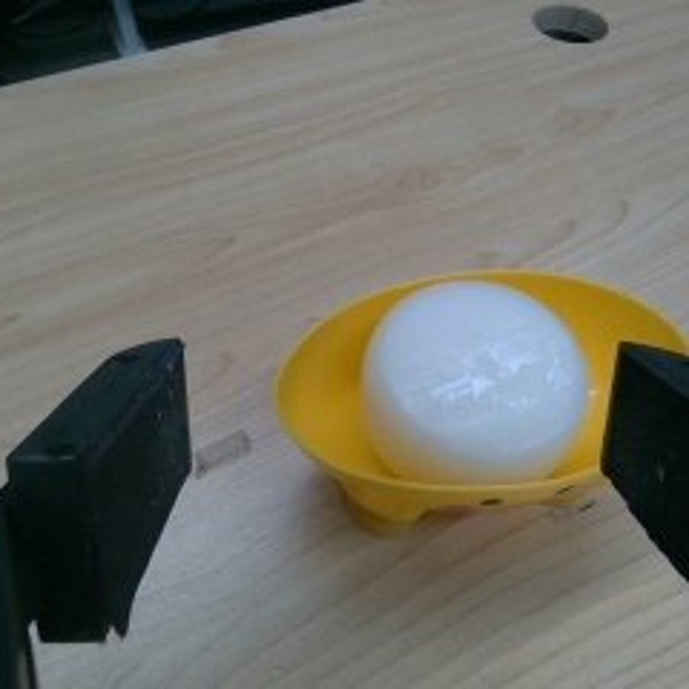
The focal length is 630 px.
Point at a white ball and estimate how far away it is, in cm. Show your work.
Location: (472, 366)
Opposite edges: (363, 383), (587, 383)
Size in pixels = 587 - 363 = 224 px
Actual size ≈ 6.3 cm
Depth = focal length * actual size / size in pixels = 630 * 6.3 / 224 = 17.7 cm
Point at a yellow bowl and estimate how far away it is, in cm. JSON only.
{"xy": [607, 320], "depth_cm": 20.5}
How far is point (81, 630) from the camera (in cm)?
7.0
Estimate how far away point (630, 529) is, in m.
0.214
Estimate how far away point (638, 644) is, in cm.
19.3
